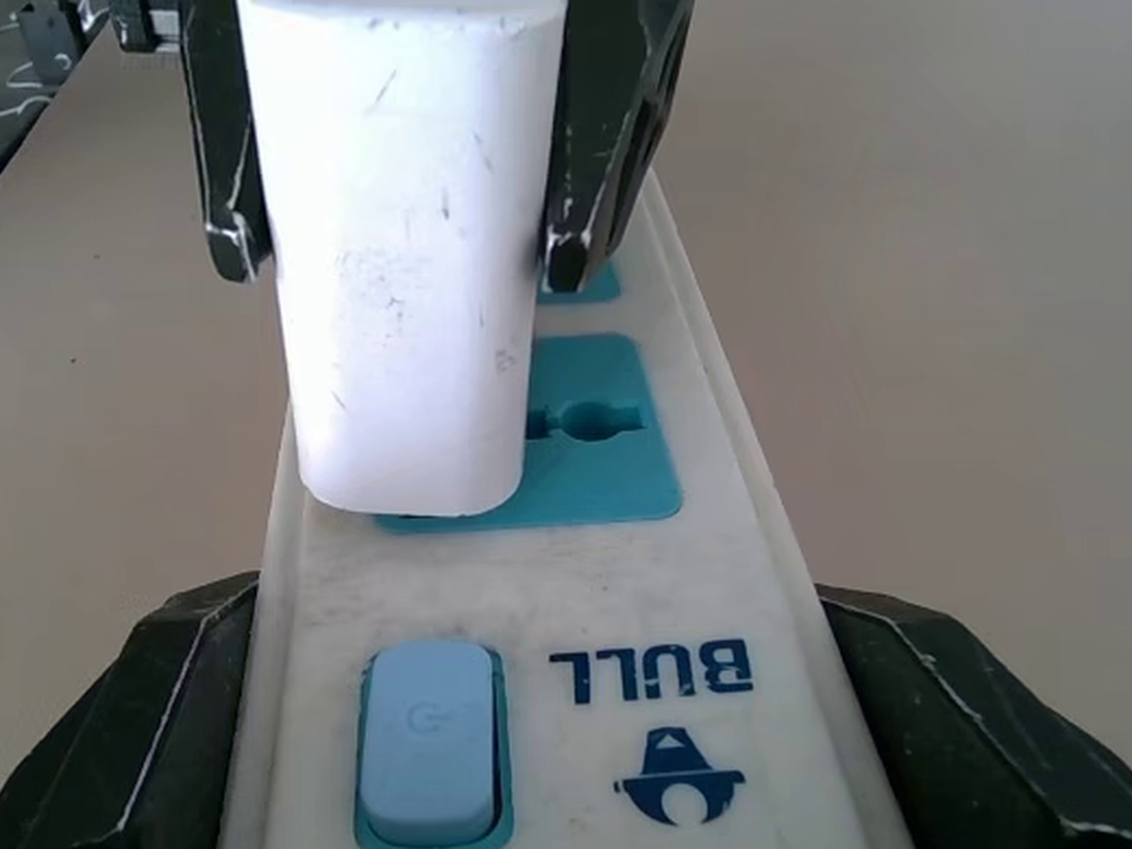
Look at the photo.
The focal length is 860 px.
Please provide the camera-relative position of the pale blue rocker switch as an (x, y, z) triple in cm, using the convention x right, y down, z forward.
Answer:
(-0.2, 1.9, 7.4)
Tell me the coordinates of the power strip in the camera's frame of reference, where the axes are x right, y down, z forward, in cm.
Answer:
(0.6, 1.3, 8.3)
